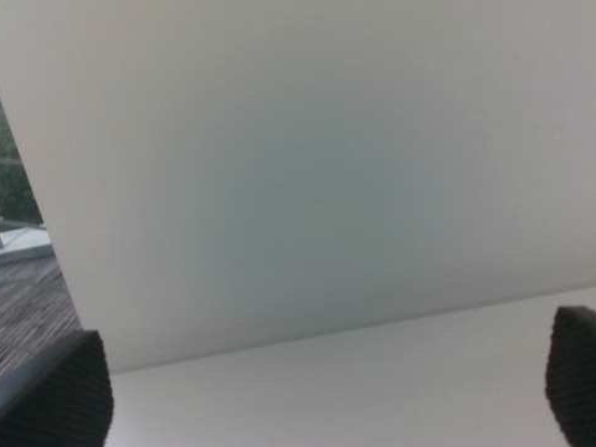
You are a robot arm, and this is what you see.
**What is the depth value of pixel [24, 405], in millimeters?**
89 mm

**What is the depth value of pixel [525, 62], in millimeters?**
556 mm

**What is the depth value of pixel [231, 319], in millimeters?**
636 mm

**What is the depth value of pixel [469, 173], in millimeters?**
593 mm

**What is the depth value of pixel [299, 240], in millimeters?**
608 mm

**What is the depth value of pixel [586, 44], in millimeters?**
551 mm

